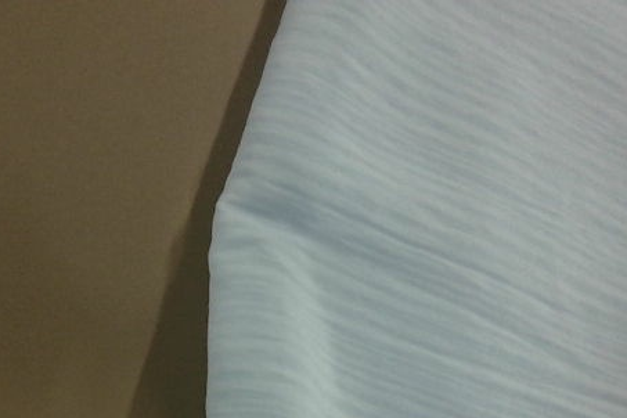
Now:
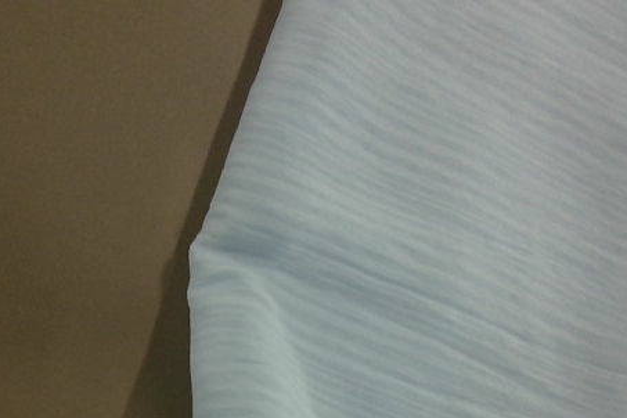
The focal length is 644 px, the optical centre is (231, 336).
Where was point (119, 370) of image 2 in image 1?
[132, 338]
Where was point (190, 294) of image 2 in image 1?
[211, 259]
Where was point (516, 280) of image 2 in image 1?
[546, 244]
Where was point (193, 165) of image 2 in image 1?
[208, 121]
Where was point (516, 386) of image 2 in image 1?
[546, 356]
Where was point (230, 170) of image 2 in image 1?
[248, 127]
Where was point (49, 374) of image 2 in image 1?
[58, 342]
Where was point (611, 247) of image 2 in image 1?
out of view
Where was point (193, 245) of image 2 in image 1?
[209, 206]
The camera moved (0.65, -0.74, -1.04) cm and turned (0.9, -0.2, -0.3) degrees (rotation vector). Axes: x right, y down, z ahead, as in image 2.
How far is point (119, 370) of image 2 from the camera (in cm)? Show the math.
In image 1: (132, 338)
Lens distortion: small
Corrected for the turn = (132, 338) rotated by (-0.9, 0.2, 0.3) degrees = (134, 348)
Parallax in y = 348 - 370 = -22 px
Pixels from centre = 348 - 336 = 12 px
Depth = (focal length × move down - pixels from centre × move ahead) / parallax = (644 × (-0.74) - 12 × (-1.04)) / (-22) = (-476.56 - (-12.48)) / (-22) = -464.08 / (-22) = 21.1 cm
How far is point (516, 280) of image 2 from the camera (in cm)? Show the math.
In image 1: (546, 244)
Lens distortion: small
Corrected for the turn = (546, 244) rotated by (-0.9, 0.2, 0.3) degrees = (549, 256)
Parallax in x = 549 - 516 = 33 px
Pixels from centre = 549 - 231 = 318 px
Depth = (focal length × move right - pixels from centre × move ahead) / parallax = (644 × 0.65 - 318 × (-1.04)) / 33 = (418.6 - (-330.72)) / 33 = 749.32 / 33 = 22.7 cm
